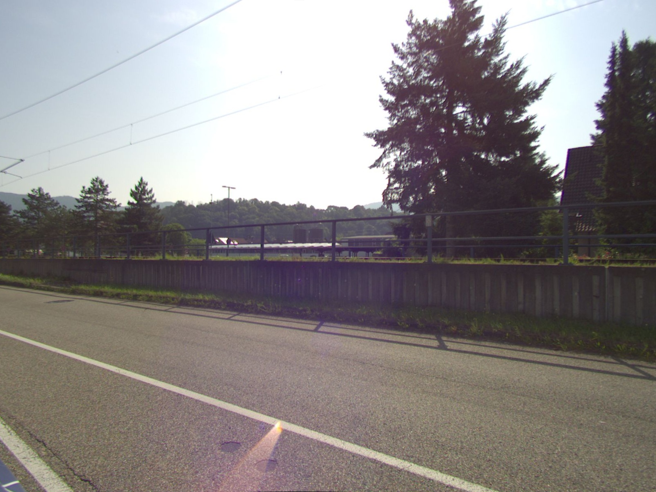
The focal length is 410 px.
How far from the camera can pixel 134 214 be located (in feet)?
161

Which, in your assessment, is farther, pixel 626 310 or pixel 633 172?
pixel 633 172

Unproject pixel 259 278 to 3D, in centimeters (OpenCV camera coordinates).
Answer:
(-185, 84, 1087)

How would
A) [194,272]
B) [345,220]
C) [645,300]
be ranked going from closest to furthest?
1. [645,300]
2. [345,220]
3. [194,272]

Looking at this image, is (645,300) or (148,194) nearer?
(645,300)

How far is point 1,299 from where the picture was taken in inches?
520

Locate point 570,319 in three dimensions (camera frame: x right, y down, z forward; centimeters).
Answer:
(392, 116, 690)

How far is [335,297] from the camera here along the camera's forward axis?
947cm

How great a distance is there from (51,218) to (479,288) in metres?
71.0

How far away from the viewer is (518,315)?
288 inches

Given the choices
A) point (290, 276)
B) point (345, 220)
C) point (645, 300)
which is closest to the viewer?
point (645, 300)

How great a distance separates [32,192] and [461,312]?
271 feet

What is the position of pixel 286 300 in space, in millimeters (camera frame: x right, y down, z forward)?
(-1010, 1291, 9855)

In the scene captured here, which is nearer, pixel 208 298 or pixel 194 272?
pixel 208 298

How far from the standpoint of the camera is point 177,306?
35.6 ft

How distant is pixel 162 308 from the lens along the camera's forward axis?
1051cm

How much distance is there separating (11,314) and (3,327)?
209 centimetres

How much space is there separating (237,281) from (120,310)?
10.1 feet

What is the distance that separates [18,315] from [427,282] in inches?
378

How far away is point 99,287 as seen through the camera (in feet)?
47.8

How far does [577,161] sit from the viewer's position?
32317 millimetres

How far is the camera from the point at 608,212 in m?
25.0

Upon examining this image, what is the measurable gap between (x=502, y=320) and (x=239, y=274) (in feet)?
22.6
